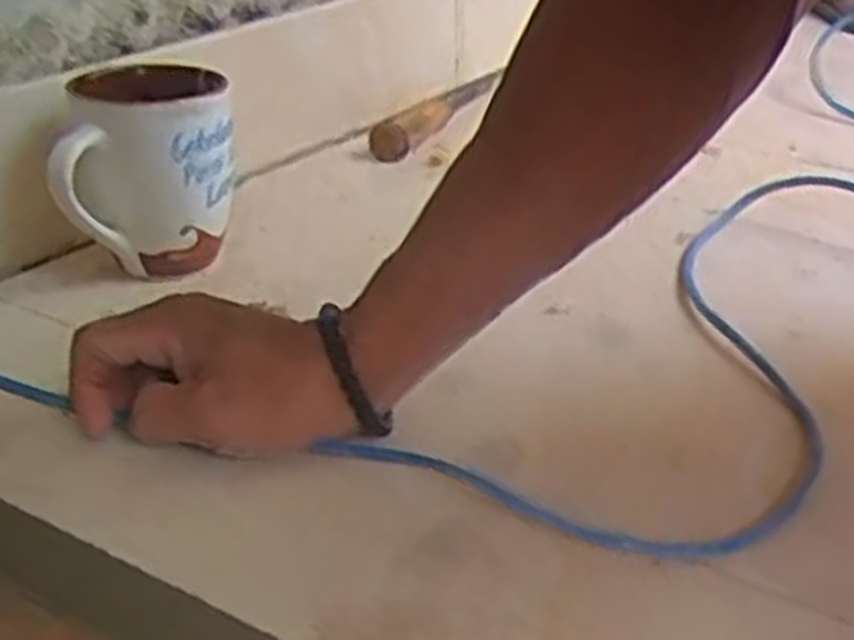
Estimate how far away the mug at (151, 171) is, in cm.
62.9
